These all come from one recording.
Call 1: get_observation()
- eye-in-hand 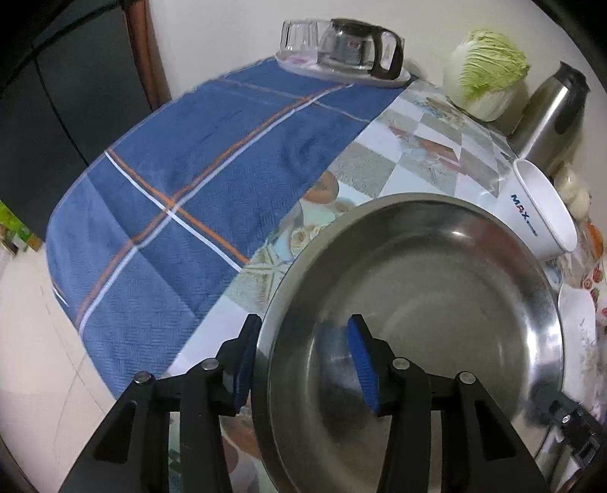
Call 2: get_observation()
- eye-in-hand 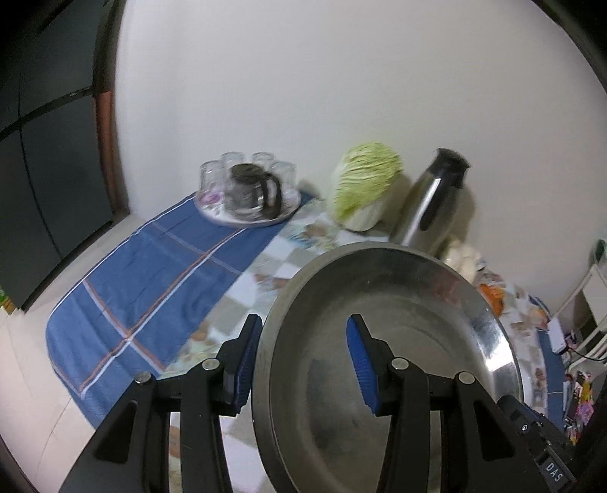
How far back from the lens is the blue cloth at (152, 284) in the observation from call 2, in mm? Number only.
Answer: 342
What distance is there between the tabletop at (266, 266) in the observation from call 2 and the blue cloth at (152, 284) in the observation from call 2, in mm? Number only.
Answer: 212
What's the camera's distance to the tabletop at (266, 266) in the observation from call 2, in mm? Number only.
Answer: 422
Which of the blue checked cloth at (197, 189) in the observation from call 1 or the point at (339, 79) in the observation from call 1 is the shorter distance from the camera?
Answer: blue checked cloth at (197, 189) in the observation from call 1
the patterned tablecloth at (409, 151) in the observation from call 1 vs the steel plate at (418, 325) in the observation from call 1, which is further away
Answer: patterned tablecloth
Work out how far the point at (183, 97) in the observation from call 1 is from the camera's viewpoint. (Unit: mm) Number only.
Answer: 252
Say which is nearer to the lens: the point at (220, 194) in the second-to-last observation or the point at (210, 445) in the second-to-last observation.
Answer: point at (210, 445) in the second-to-last observation
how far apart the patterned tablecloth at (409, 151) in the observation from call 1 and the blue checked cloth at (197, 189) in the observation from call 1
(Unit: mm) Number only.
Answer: 209
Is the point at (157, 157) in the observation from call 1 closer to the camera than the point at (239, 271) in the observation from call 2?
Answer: Yep
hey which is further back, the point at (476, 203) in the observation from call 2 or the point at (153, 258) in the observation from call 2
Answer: point at (476, 203) in the observation from call 2
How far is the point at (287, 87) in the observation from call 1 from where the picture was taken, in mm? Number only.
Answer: 261
